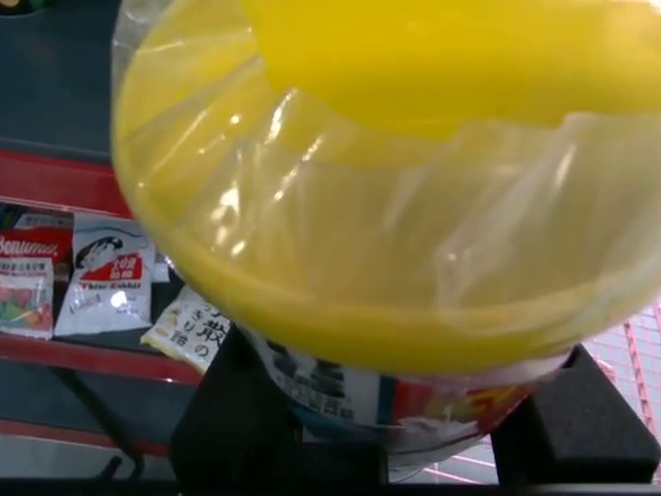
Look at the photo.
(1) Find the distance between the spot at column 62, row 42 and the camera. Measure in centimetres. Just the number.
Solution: 41.2
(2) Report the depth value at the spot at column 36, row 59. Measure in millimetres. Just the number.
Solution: 392
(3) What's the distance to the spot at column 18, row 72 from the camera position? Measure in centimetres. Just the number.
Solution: 38.1
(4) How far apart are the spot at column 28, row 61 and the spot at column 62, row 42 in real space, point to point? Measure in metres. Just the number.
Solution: 0.037
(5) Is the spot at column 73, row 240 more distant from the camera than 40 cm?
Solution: Yes
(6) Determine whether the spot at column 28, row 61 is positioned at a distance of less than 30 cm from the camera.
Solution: No
